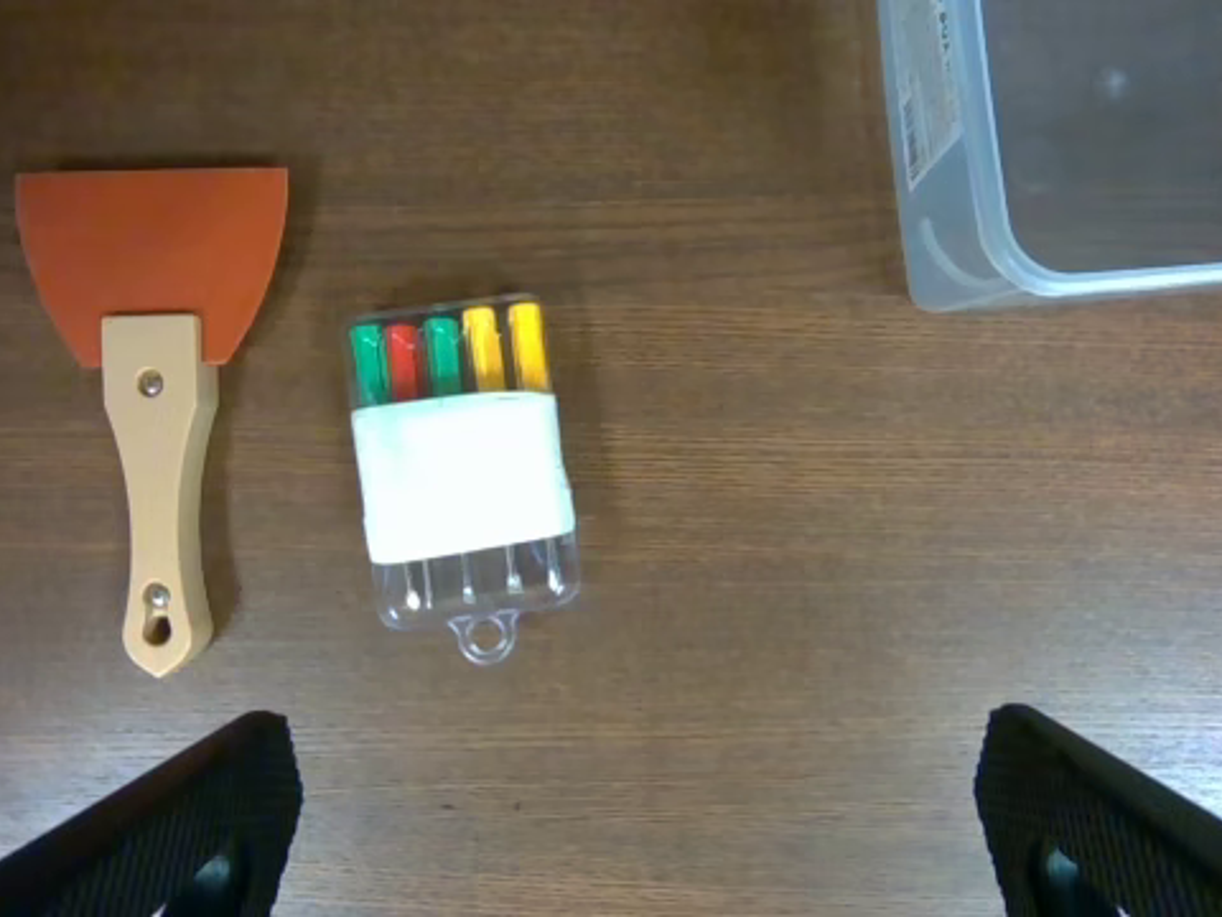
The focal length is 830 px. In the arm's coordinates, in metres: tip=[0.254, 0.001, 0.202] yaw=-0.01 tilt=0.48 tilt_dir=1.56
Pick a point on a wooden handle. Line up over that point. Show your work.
Wooden handle: pixel (159, 378)
Spot straight below the gripper: (641, 564)
Gap right in the image ≈ -0.173 m
Gap up in the image ≈ 0.066 m
Image right, in the arm's axes = (cos(yaw), sin(yaw)) = (cos(-0.01), sin(-0.01)) = (1.000, -0.010)
Image up, in the arm's axes = (-sin(yaw), cos(yaw)) = (0.010, 1.000)
Move = gap right × image right + gap up × image up = -0.173 × (1.000, -0.010) + 0.066 × (0.010, 1.000) = (-0.172, 0.068) m
New position = tip + move = (0.254, 0.001) + (-0.172, 0.068) = (0.082, 0.069) m
Distance to move = √((-0.172)² + 0.068²) = 0.185 m
Lined up to begin with (within 0.02 m)? 0.185 ≥ 0.02, so no
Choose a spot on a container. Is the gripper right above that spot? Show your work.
Container: pixel (456, 436)
Spot straight below the gripper: (641, 564)
Gap right in the image ≈ -0.062 m
Gap up in the image ≈ 0.045 m
Image right, in the arm's axes = (cos(yaw), sin(yaw)) = (cos(-0.01), sin(-0.01)) = (1.000, -0.010)
Image up, in the arm's axes = (-sin(yaw), cos(yaw)) = (0.010, 1.000)
Move = gap right × image right + gap up × image up = -0.062 × (1.000, -0.010) + 0.045 × (0.010, 1.000) = (-0.062, 0.046) m
New position = tip + move = (0.254, 0.001) + (-0.062, 0.046) = (0.192, 0.047) m
Distance to move = √((-0.062)² + 0.046²) = 0.077 m
Lined up (within 0.02 m)? 0.077 ≥ 0.02, so no
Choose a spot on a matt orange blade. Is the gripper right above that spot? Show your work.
Matt orange blade: pixel (151, 240)
Spot straight below the gripper: (641, 564)
Gap right in the image ≈ -0.176 m
Gap up in the image ≈ 0.115 m
Image right, in the arm's axes = (cos(yaw), sin(yaw)) = (cos(-0.01), sin(-0.01)) = (1.000, -0.010)
Image up, in the arm's axes = (-sin(yaw), cos(yaw)) = (0.010, 1.000)
Move = gap right × image right + gap up × image up = -0.176 × (1.000, -0.010) + 0.115 × (0.010, 1.000) = (-0.175, 0.117) m
New position = tip + move = (0.254, 0.001) + (-0.175, 0.117) = (0.079, 0.118) m
Distance to move = √((-0.175)² + 0.117²) = 0.211 m
Lined up (within 0.02 m)? 0.211 ≥ 0.02, so no
